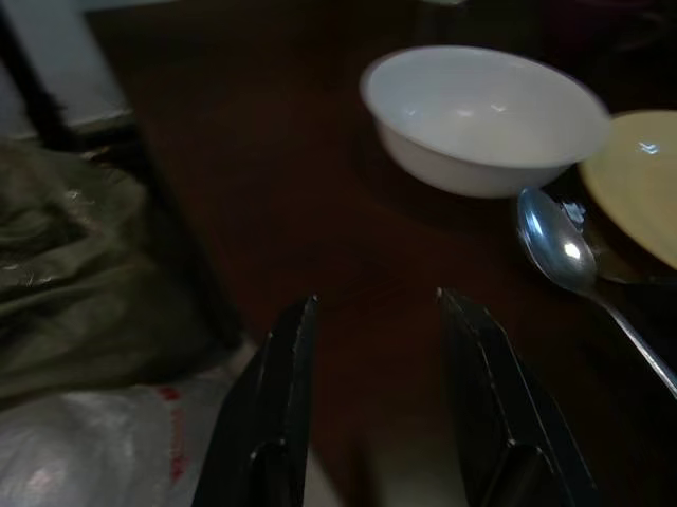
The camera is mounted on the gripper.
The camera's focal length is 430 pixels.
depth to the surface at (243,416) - 7.0 cm.
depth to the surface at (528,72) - 31.3 cm.
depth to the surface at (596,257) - 24.7 cm.
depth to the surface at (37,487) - 48.6 cm.
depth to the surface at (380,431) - 17.6 cm.
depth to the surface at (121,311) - 60.2 cm.
